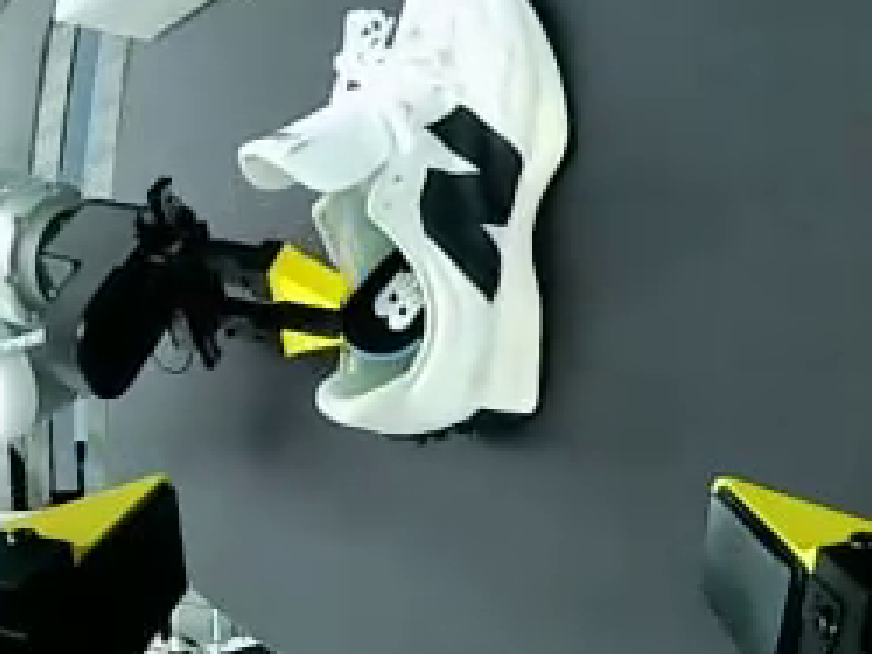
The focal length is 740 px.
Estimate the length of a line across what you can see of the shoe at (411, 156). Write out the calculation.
True size ~ 25.2 cm
Endpoints: (366, 12), (493, 412)
Size in the image = sqrt((493 - 366)**2 + (412 - 12)**2) = 420 px
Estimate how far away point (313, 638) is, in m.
0.568
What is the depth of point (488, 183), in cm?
40.1
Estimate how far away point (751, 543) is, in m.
0.088
